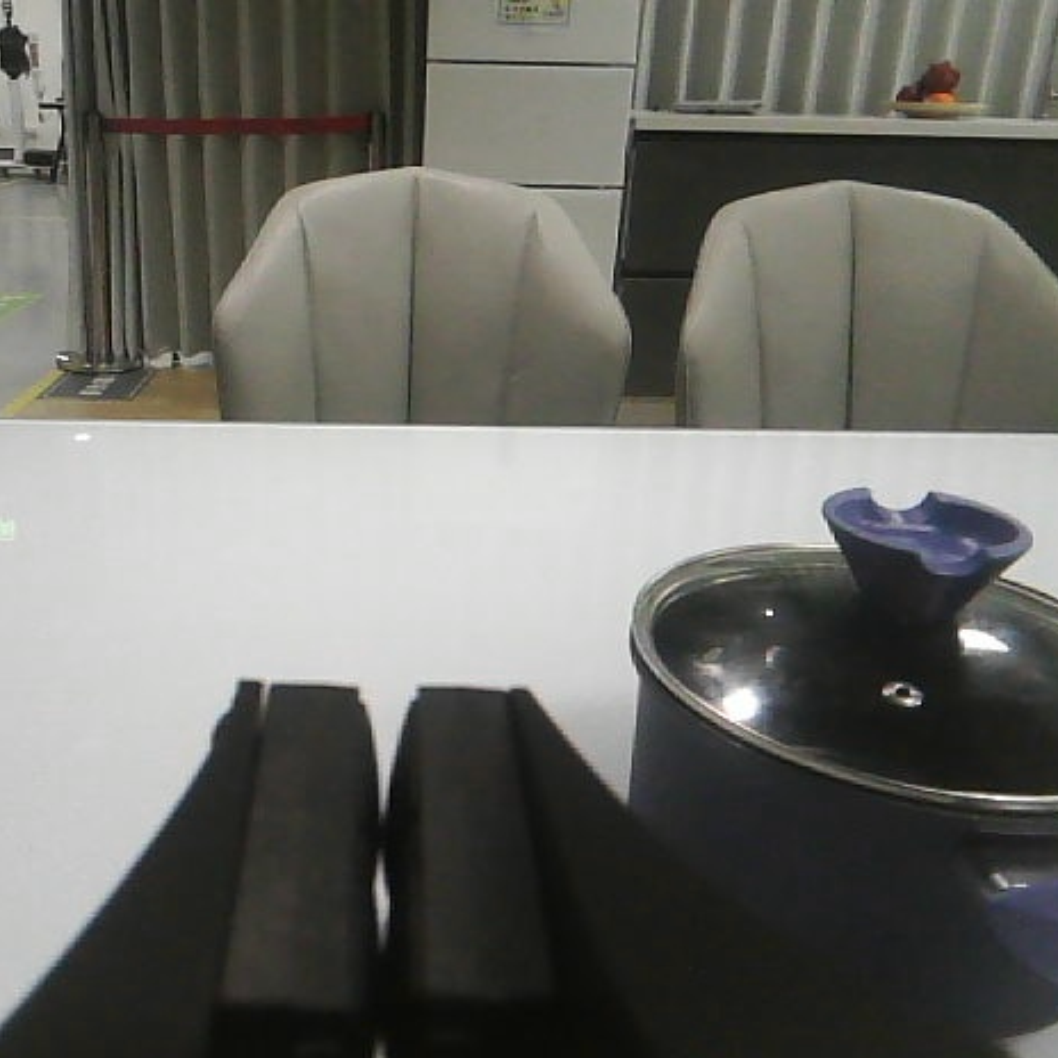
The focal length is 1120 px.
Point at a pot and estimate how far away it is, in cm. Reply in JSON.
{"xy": [951, 849], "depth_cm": 29.9}
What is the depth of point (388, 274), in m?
1.370
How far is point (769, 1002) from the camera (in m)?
0.067
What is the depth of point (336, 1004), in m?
0.073
